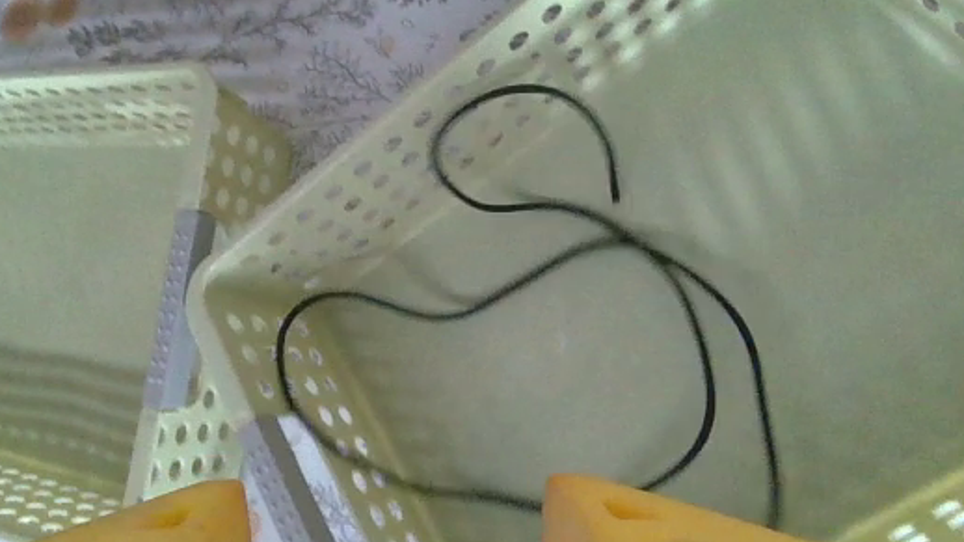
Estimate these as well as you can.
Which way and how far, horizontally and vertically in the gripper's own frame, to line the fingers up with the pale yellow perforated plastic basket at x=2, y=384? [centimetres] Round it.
23 centimetres to the left, 19 centimetres down
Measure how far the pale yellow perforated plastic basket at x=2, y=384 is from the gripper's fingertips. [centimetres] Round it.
roughly 41 centimetres
